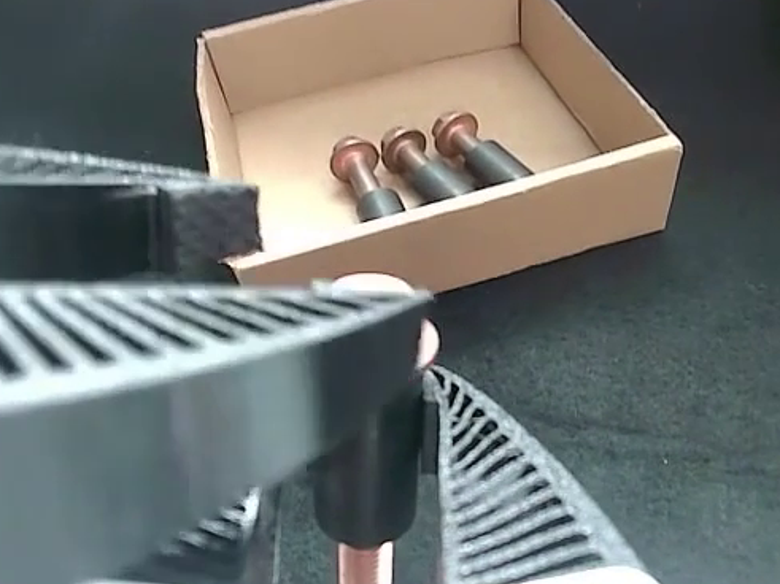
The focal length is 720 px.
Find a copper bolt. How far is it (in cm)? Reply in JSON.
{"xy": [356, 157], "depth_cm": 31.7}
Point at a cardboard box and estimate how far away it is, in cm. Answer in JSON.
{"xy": [475, 40], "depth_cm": 36.9}
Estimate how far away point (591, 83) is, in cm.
30.8
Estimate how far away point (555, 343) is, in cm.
25.2
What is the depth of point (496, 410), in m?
0.12
